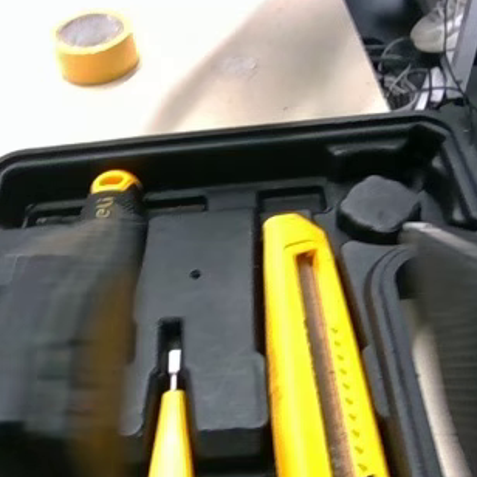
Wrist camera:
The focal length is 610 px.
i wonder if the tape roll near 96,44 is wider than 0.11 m no
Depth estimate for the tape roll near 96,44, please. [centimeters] 33.6 cm, roughly.
